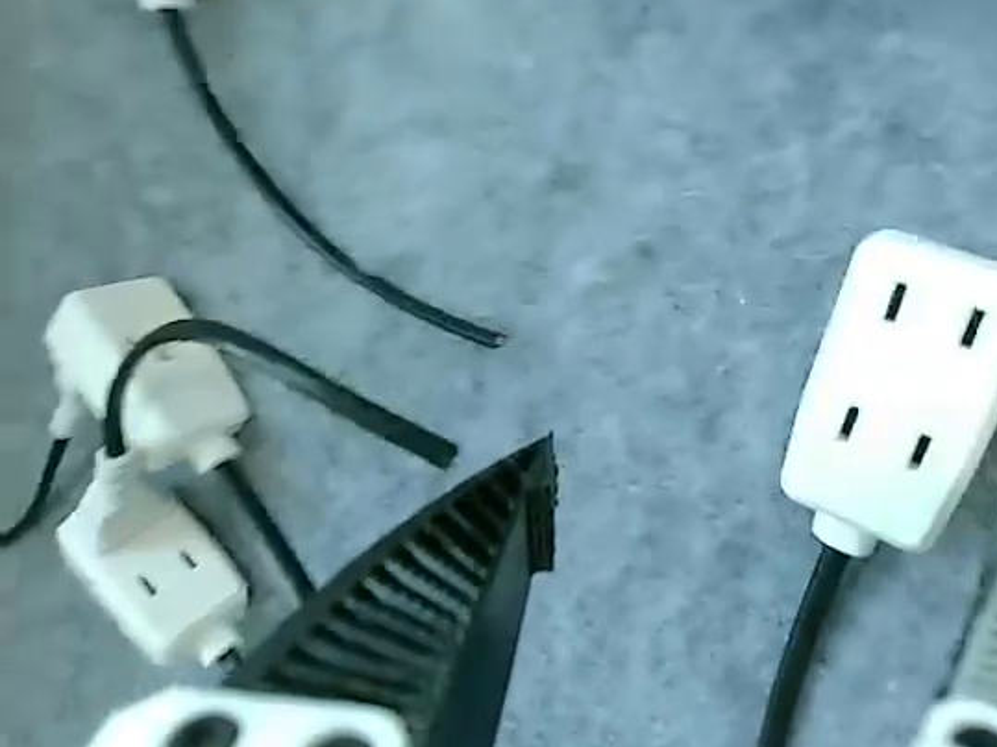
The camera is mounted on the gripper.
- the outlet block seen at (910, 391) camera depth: 14 centimeters.
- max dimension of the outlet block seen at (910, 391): 5 centimeters.
